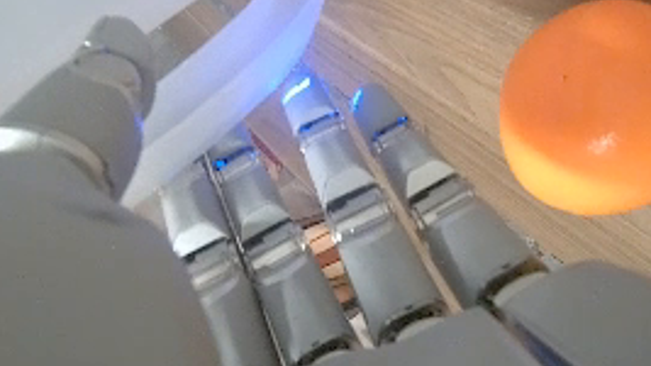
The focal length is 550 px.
what is distance of the spot at [593, 15] to the camera
A rough figure will do. Reply in plain English.
=> Seen from the camera, the spot at [593, 15] lies at a depth of 8 in.
Depth reading at the spot at [466, 79]? A rough figure will do. Reply in plain English.
=> Seen from the camera, the spot at [466, 79] lies at a depth of 14 in.
Compute the depth of the spot at [544, 242] in camera coordinates. A rough figure will do. Reply in plain English.
=> The z-distance from the camera to the spot at [544, 242] is 14 in.
